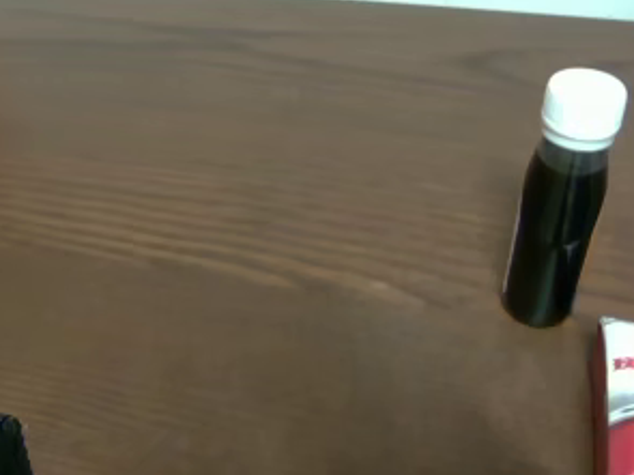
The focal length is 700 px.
the bottle at pixel (585, 93) width estimate:
3.1 cm
